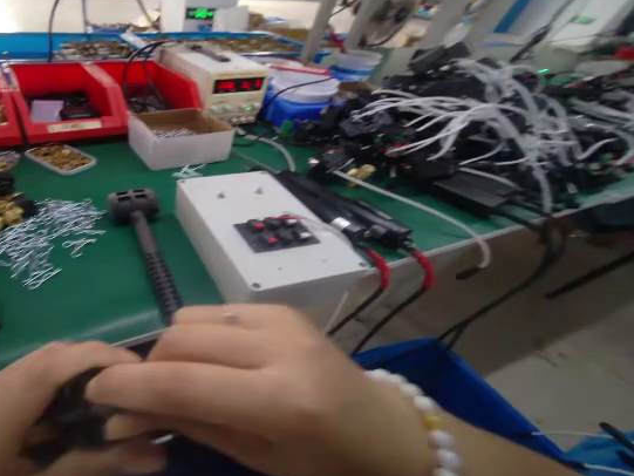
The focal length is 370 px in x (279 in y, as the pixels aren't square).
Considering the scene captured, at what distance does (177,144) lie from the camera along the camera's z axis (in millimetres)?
495

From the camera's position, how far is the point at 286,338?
0.154m

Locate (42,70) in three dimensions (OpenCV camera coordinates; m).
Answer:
(-0.498, -0.421, 0.529)

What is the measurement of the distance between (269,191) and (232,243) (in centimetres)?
11.6

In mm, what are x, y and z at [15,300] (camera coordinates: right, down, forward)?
(-272, 86, 294)

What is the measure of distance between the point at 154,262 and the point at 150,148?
0.248 meters

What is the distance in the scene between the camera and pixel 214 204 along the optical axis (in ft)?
1.268

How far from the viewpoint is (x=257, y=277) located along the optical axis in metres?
0.329

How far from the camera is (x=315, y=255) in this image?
0.374 m

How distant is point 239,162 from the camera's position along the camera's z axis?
1.907 feet

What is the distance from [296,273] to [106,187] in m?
0.311

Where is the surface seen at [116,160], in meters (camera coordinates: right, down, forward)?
(-0.308, -0.159, 0.517)

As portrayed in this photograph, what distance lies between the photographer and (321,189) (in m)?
0.553

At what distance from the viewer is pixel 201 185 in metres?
0.410

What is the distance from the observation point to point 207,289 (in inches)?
16.48

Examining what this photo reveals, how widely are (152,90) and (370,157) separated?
1.477 ft

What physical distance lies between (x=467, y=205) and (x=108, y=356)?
23.58 inches
